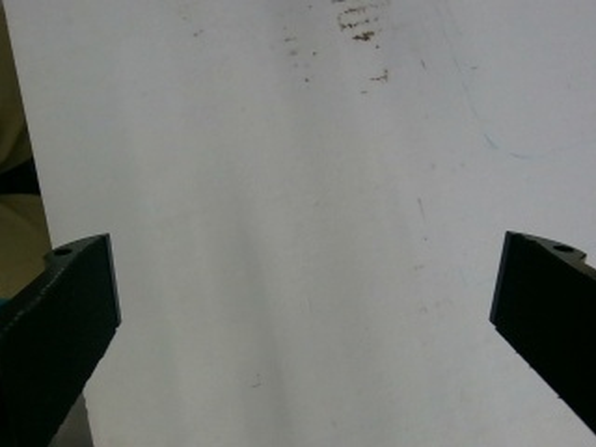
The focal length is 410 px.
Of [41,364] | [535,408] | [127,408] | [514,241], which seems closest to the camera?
[41,364]

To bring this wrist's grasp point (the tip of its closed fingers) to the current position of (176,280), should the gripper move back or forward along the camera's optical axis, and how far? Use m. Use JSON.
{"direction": "forward", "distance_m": 0.133}

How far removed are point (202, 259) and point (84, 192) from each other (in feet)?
0.28

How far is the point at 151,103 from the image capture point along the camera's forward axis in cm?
26.1

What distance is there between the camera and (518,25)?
1.058 feet

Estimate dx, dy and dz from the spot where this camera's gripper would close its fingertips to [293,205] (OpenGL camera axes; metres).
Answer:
(-0.002, 0.018, -0.154)

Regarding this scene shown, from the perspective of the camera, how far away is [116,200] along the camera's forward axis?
24.7cm

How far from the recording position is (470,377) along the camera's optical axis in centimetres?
27.0

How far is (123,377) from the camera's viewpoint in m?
0.23

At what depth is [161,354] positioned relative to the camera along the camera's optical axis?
0.24 metres

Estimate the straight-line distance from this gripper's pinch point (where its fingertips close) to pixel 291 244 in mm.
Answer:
150

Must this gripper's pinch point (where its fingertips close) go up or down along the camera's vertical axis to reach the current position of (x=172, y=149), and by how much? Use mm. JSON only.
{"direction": "up", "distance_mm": 55}

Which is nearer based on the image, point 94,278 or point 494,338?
point 94,278

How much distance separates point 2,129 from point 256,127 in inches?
12.22

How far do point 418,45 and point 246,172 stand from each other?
0.524 ft

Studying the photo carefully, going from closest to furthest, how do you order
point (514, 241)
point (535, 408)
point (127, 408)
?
point (514, 241) → point (127, 408) → point (535, 408)

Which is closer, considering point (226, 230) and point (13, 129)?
point (226, 230)

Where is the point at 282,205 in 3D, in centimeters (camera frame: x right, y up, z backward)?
(-1.1, 1.2, -26.6)

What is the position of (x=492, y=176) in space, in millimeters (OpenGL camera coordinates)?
(136, 33, -297)

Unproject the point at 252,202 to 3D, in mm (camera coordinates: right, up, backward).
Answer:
(-30, 14, -262)

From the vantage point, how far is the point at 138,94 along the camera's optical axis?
0.26 meters

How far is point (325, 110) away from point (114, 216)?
157mm

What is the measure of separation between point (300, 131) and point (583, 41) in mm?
236

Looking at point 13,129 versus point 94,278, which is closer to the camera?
point 94,278

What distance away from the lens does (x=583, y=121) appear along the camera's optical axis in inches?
12.54

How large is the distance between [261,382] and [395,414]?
0.09 m

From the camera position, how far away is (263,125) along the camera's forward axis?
272mm
